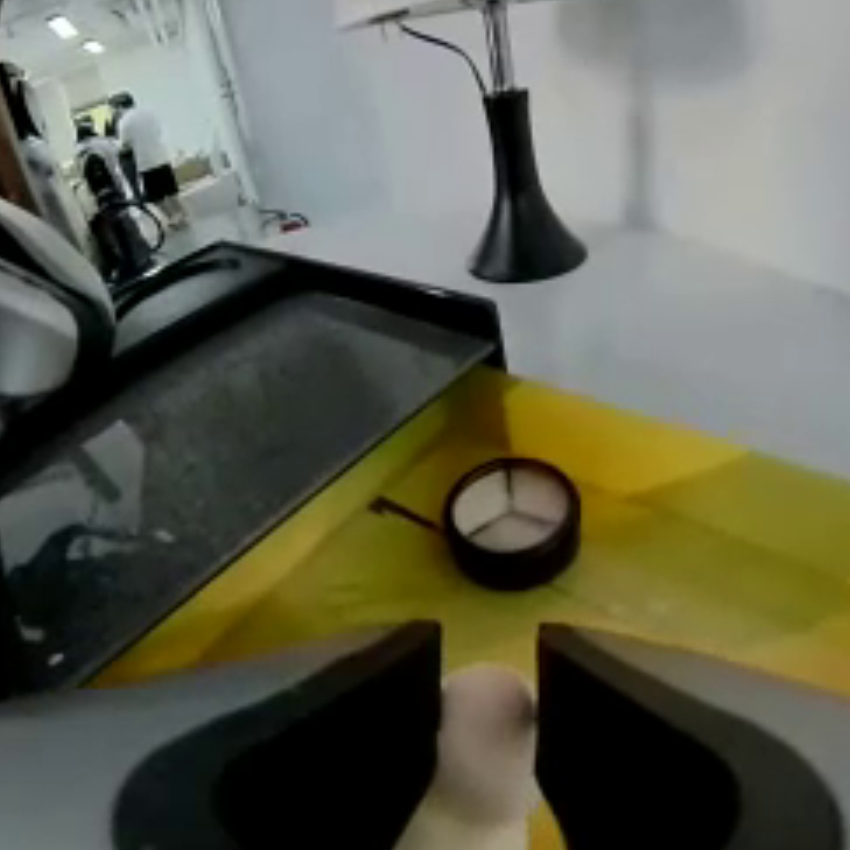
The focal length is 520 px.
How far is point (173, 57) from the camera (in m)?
3.592
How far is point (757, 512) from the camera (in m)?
0.167
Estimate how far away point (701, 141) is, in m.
0.372
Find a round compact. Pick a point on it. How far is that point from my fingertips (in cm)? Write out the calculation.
Where the fingertips would meet: pixel (465, 608), depth ≈ 10.7 cm
Round compact: pixel (515, 515), depth ≈ 18.4 cm
Forward = object depth − fingertip depth = 18.4 − 10.7 = 7.7 cm
Right of the fingertips ≈ 1.4 cm
Down from the fingertips ≈ 0.3 cm
Total distance = √(forward² + right² + down²) = √(7.7² + 1.4² + 0.3²) = 7.8 cm
